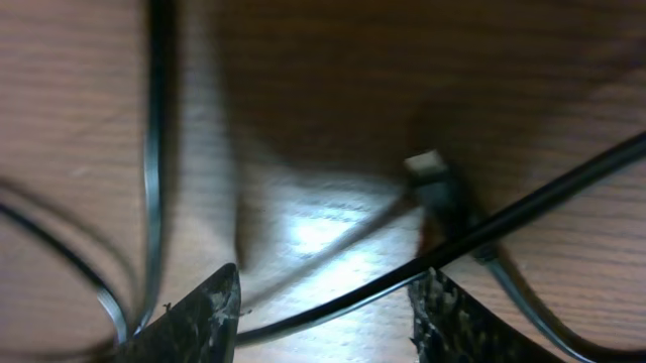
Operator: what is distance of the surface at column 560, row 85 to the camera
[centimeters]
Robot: 6.8 cm
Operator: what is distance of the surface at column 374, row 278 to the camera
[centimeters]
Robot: 9.9 cm
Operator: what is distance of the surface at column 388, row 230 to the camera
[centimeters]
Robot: 9.0 cm
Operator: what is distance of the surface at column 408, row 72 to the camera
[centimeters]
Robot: 6.9 cm
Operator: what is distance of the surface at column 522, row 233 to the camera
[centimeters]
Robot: 8.6 cm
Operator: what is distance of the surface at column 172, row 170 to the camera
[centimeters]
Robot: 8.7 cm
